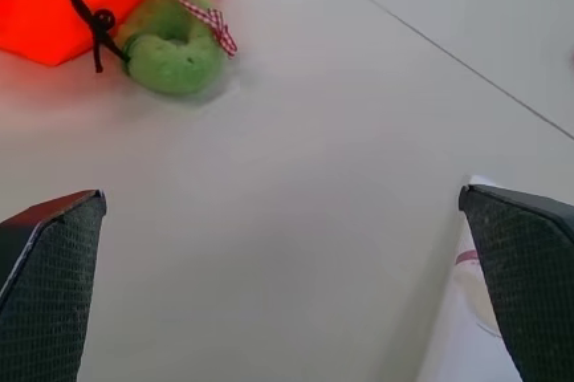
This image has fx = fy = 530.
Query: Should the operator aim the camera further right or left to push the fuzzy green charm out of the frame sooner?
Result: right
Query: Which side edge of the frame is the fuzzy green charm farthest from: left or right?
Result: right
